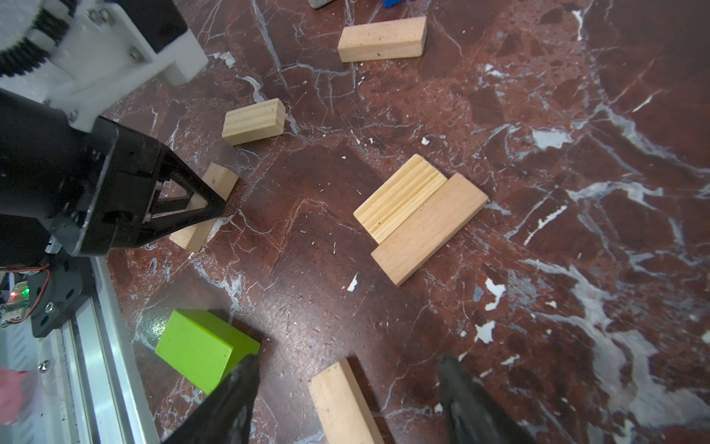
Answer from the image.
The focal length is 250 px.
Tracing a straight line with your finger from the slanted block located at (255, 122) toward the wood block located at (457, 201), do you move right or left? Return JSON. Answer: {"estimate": "right"}
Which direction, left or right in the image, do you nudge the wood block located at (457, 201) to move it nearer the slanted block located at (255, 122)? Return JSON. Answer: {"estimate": "left"}
